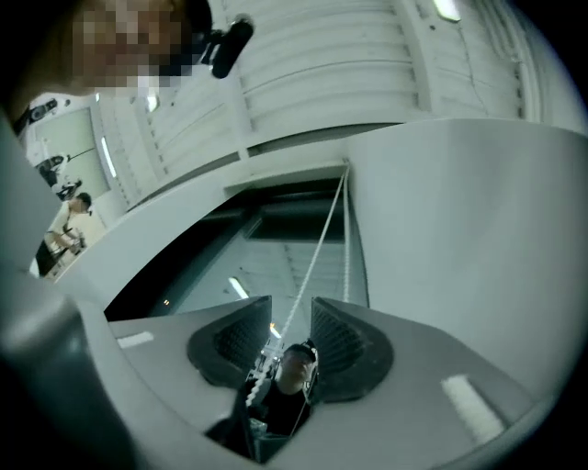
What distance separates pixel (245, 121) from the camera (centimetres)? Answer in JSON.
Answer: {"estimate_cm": 104.4}
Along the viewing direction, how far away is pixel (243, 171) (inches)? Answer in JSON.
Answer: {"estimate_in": 39.5}
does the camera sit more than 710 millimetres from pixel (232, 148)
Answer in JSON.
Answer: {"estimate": true}
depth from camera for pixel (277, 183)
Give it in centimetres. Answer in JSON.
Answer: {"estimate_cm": 108.0}
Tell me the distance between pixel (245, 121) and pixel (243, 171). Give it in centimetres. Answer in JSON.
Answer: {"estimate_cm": 54.0}
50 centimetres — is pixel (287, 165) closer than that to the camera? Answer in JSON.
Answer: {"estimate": false}
